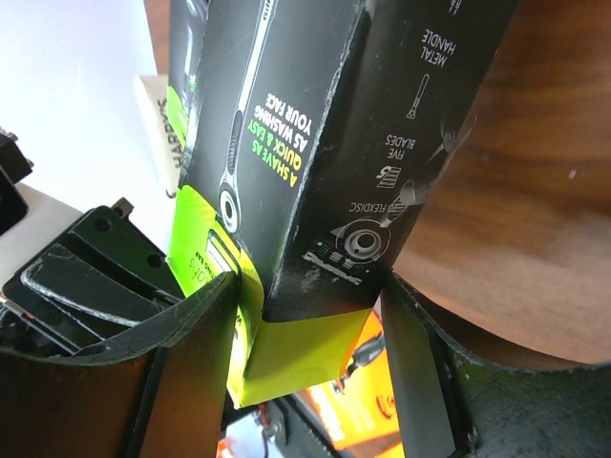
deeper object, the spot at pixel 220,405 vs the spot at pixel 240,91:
the spot at pixel 240,91
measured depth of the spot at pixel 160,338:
82 mm
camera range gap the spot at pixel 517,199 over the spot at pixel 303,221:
76 mm
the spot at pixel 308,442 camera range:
484 mm
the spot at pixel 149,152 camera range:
675 mm
